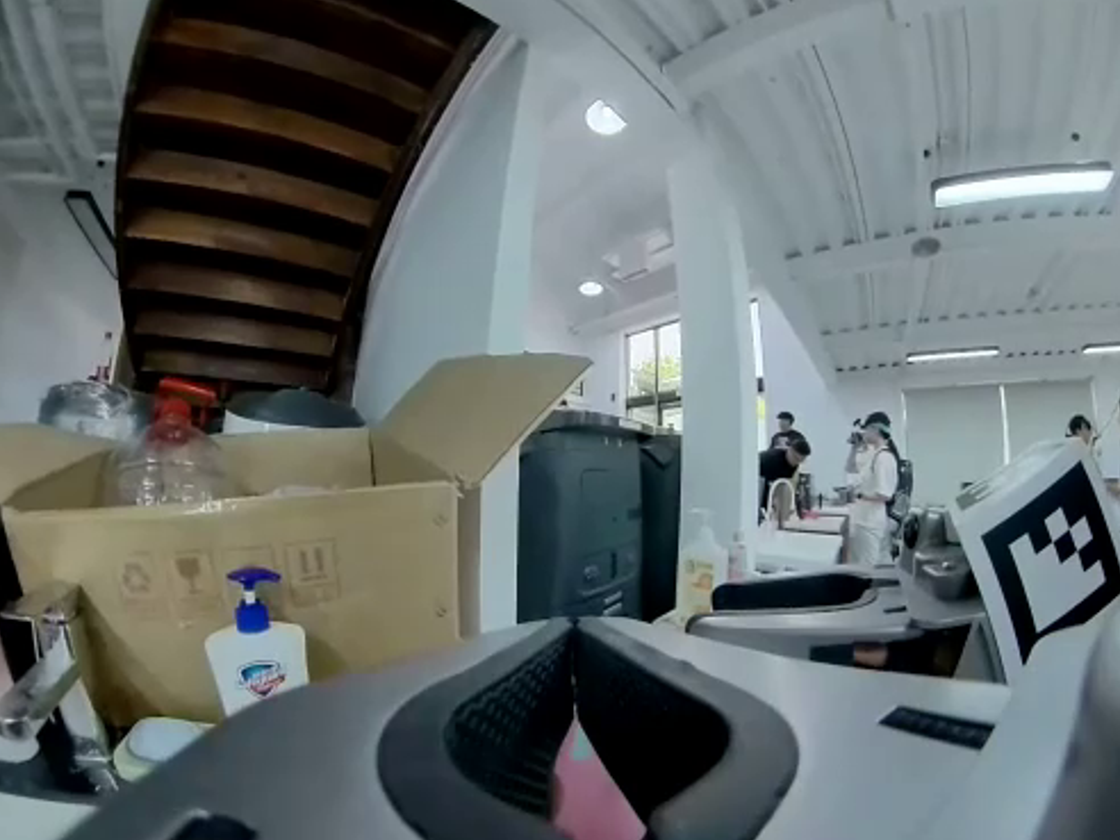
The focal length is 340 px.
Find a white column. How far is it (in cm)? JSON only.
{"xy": [713, 376], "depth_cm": 116.0}
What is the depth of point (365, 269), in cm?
140.2
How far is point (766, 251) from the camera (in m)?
2.02
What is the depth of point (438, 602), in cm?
38.0
